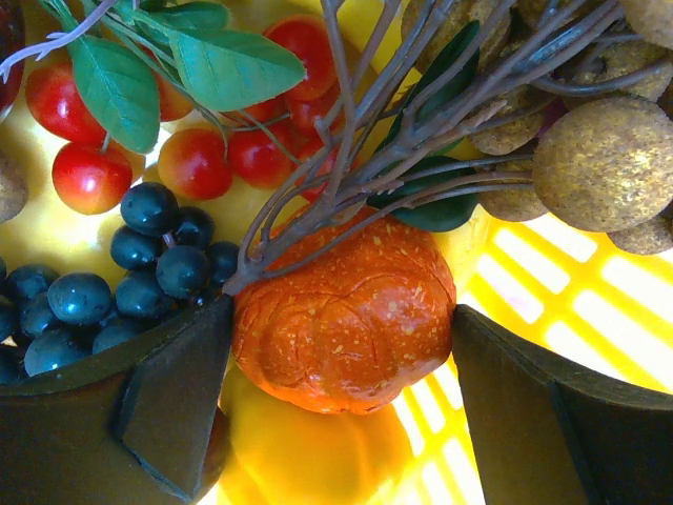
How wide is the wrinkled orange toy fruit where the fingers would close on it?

0.049 metres.

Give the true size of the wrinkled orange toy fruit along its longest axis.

0.072 metres.

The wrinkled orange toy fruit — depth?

0.115 metres.

